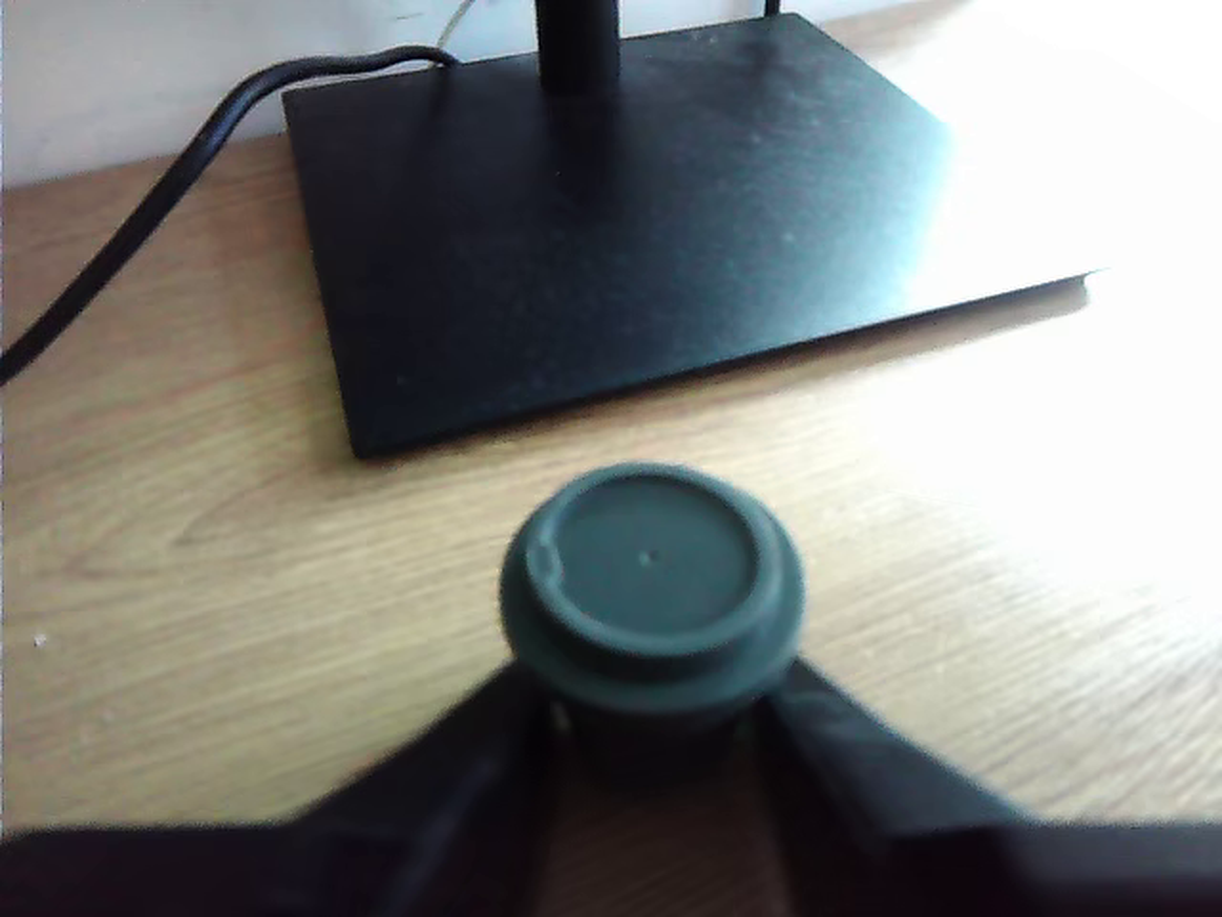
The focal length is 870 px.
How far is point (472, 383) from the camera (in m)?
0.18
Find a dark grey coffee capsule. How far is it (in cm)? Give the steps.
Location: (652, 583)
Endpoints: (572, 484), (735, 713)
Apparent size = sqrt((735 - 572)^2 + (713 - 484)^2) = 281 px
Actual size ≈ 3.2 cm
Depth = focal length * actual size / apparent size = 870 * 3.2 / 281 = 9.9 cm
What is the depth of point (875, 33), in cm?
33.8
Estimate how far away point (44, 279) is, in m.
0.23
